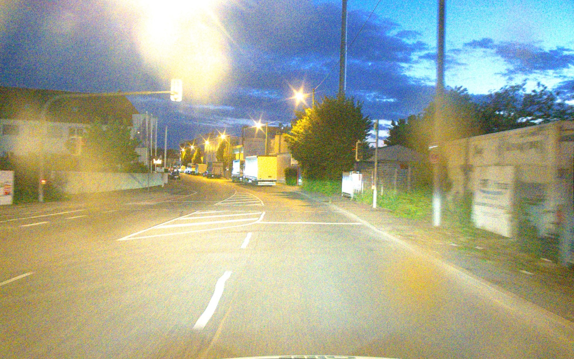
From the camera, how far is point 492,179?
12.3 m

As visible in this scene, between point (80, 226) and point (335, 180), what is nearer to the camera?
point (80, 226)

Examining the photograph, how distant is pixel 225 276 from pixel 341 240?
5.57 m

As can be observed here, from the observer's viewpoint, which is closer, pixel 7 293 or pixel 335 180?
pixel 7 293

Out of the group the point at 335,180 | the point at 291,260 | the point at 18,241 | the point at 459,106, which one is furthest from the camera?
the point at 459,106

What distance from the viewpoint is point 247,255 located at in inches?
392

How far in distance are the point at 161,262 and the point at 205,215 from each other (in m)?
11.7

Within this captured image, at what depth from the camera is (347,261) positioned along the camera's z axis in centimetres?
942

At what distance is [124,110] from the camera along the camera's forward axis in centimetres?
6779

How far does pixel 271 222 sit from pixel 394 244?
22.3 ft

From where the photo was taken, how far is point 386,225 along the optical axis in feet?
51.1

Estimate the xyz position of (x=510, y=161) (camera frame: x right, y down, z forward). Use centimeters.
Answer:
(562, -37, 1241)

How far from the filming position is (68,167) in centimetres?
2902

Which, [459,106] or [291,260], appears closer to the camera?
[291,260]

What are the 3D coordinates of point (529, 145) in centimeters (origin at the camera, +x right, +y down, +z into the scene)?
(567, -71, 1151)

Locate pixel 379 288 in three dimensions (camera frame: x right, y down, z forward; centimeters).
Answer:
(129, 156, 707)

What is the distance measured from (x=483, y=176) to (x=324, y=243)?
5354 mm

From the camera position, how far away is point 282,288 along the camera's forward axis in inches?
275

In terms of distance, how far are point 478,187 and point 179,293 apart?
9507 mm

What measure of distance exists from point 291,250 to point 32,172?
60.1ft

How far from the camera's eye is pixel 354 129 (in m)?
37.5

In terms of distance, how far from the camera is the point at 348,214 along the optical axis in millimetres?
22578

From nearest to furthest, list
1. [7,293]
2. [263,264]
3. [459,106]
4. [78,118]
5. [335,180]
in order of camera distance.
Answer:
[7,293], [263,264], [335,180], [459,106], [78,118]
